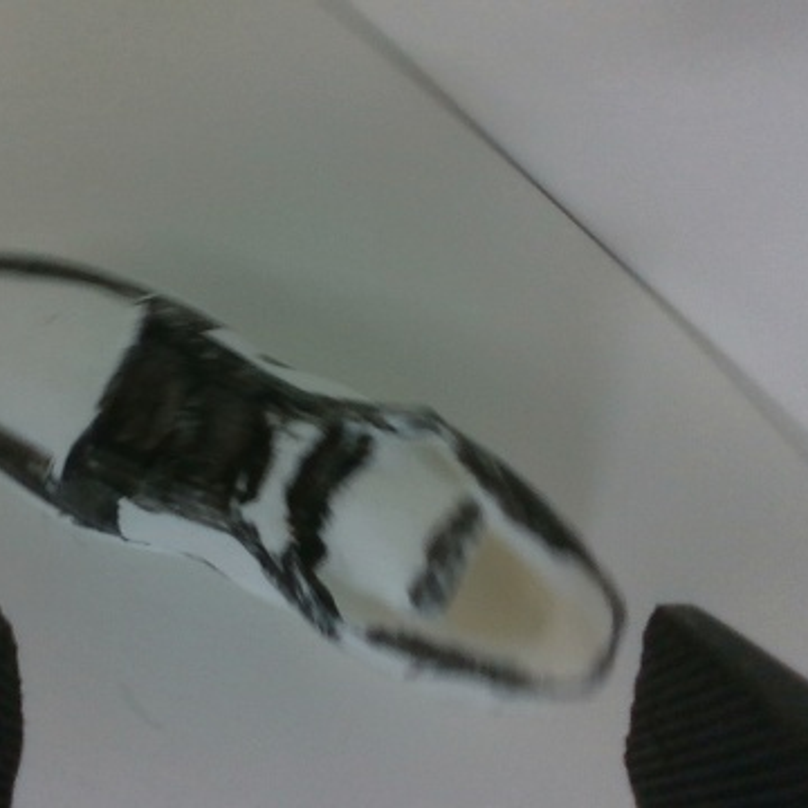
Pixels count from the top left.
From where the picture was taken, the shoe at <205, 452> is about 20 cm away.
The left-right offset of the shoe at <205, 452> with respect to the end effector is 2 cm to the left.
